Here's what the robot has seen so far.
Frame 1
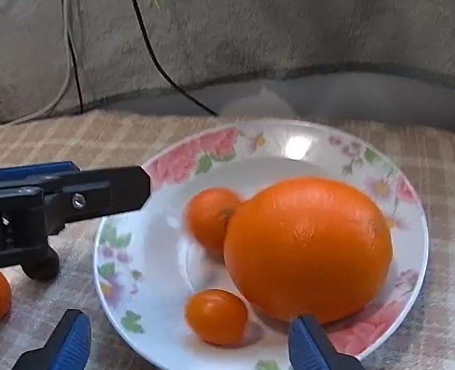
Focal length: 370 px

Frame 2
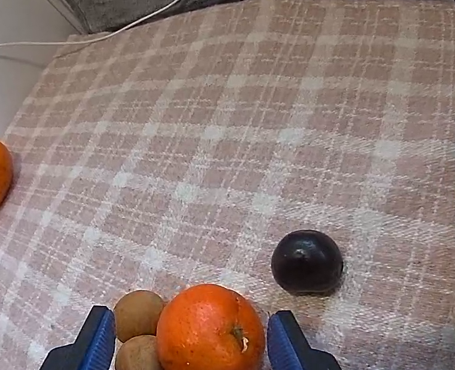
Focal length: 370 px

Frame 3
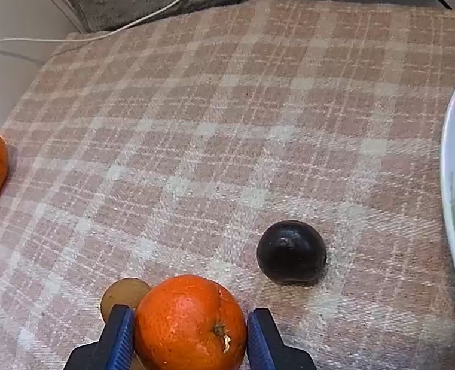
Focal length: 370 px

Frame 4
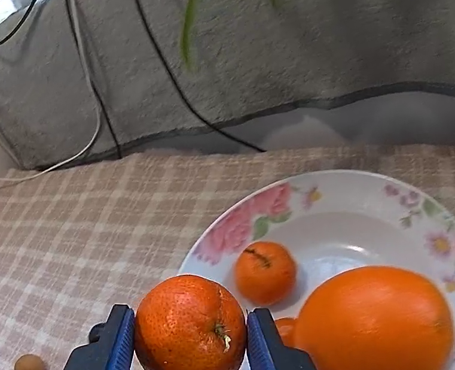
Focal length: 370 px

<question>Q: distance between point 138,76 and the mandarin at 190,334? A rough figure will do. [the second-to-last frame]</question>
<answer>Looks like 22 cm.</answer>
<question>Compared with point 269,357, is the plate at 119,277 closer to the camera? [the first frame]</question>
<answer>Nope.</answer>
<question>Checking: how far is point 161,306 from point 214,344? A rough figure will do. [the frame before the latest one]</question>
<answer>Close to 2 cm.</answer>
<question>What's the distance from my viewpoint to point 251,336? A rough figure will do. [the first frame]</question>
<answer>16 cm from the camera.</answer>
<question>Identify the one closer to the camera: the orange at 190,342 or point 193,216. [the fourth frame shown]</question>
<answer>The orange at 190,342 is closest.</answer>
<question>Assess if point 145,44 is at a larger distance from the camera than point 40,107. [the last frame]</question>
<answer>Nope.</answer>
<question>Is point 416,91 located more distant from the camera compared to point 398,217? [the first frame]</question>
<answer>Yep.</answer>
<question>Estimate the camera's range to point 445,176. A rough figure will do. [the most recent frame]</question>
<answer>24 cm from the camera.</answer>
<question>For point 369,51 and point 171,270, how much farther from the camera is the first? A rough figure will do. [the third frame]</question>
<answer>Approximately 3 cm.</answer>
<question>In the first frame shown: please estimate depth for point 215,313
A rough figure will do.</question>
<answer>About 15 cm.</answer>
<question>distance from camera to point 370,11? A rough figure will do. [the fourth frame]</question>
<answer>Close to 23 cm.</answer>
